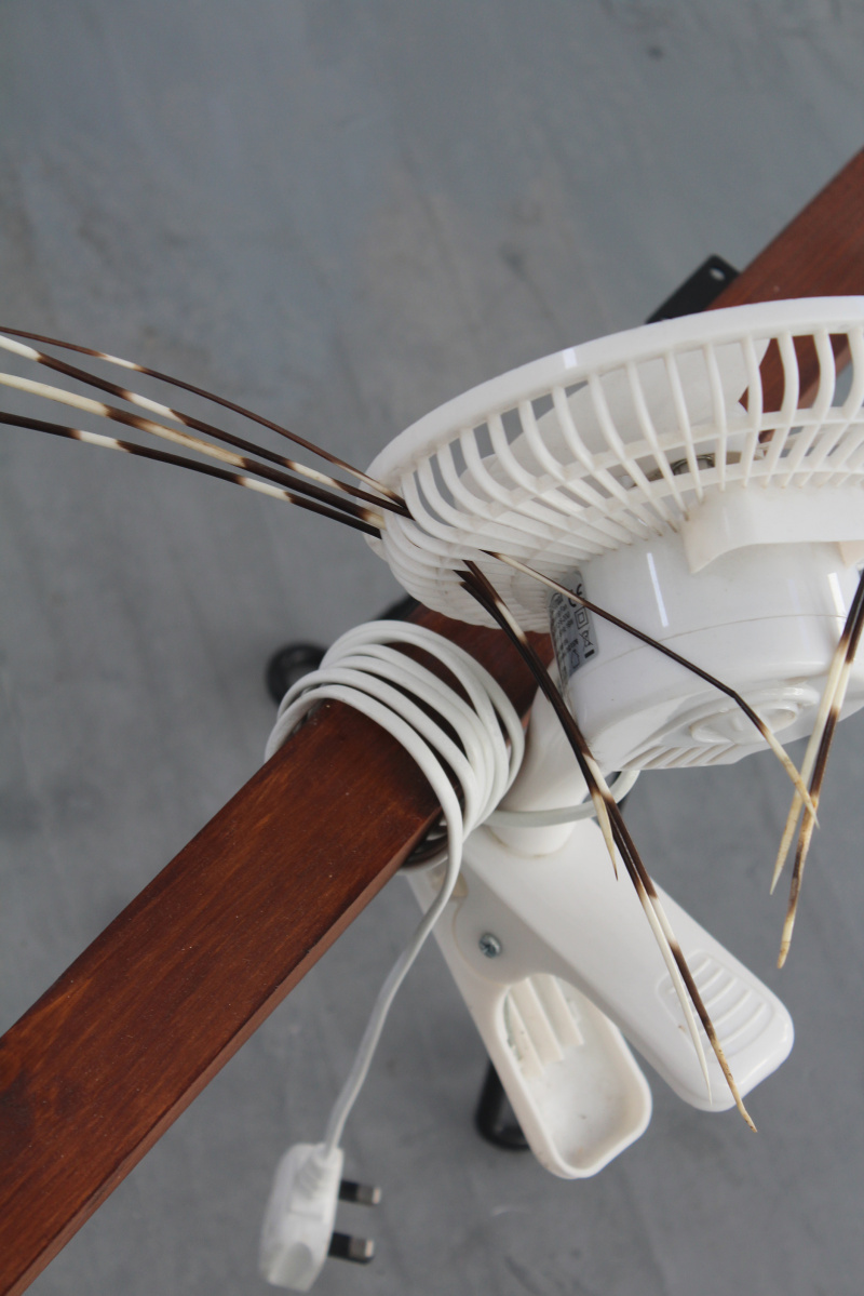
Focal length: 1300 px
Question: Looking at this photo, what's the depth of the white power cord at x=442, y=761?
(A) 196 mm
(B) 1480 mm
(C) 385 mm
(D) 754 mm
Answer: (C)

